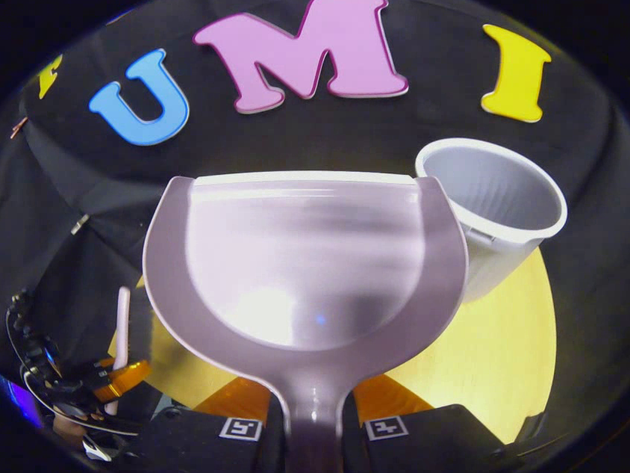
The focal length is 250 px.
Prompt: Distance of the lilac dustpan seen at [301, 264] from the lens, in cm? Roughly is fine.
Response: roughly 16 centimeters

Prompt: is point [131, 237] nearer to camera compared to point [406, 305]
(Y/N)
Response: N

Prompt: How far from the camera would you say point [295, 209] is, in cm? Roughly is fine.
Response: roughly 17 centimeters

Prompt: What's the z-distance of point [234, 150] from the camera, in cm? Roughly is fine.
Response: roughly 47 centimeters

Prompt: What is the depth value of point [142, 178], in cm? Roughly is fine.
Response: roughly 57 centimeters

